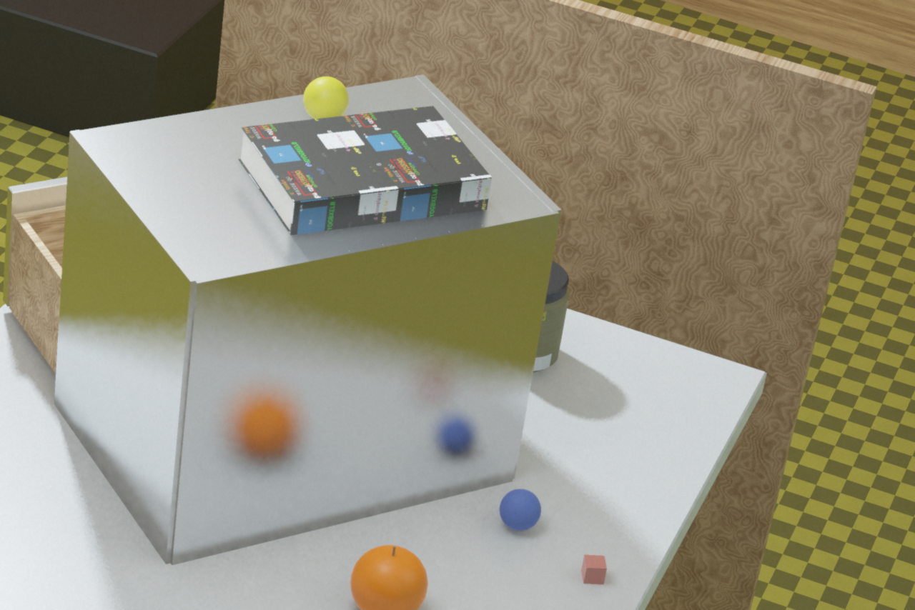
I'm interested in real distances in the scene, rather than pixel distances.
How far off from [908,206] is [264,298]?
2.865 meters

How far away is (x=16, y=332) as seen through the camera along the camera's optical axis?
9.099 ft

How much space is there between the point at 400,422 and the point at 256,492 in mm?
151

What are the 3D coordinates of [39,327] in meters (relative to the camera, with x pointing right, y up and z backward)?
(-0.415, -0.022, -2.723)

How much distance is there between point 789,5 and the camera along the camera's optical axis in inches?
217.54

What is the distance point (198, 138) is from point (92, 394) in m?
0.266

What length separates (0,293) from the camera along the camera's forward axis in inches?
174.99

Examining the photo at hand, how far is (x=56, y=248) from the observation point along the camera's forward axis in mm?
2770

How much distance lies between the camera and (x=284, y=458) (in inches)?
98.27

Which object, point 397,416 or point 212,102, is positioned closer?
point 397,416

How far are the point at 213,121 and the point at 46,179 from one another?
2246mm

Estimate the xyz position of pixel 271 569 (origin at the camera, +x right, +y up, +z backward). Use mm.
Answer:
(-170, -243, -2511)

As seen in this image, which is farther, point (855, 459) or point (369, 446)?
point (855, 459)

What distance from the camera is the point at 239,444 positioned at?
2458 mm

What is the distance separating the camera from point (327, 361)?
2.456m

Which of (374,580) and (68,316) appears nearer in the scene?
(374,580)

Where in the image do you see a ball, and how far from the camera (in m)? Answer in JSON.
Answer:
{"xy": [326, 98], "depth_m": 2.556}

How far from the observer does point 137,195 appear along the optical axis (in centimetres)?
243.4

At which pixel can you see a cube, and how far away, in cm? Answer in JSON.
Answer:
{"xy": [593, 569], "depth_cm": 254.3}
